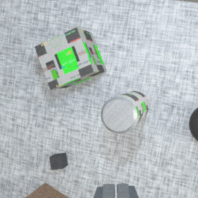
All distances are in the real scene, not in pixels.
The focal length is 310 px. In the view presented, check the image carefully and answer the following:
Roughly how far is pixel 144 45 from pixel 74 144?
9.06 inches

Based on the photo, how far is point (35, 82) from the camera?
2.035ft

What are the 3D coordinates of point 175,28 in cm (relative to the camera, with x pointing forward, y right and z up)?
(53.3, 13.4, 12.4)

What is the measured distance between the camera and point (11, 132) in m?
0.645

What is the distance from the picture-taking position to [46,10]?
60.0 cm

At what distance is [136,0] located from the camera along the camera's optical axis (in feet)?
1.799

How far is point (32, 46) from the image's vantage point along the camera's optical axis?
61.6 cm

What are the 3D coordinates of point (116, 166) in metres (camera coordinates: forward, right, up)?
(0.586, 0.034, -0.126)

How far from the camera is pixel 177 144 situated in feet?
1.804

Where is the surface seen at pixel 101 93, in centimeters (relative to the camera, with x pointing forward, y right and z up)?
(58.2, 0.5, 1.1)

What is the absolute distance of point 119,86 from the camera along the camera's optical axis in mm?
571

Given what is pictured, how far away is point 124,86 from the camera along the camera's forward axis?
568mm

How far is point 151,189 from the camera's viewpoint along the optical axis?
57.1cm
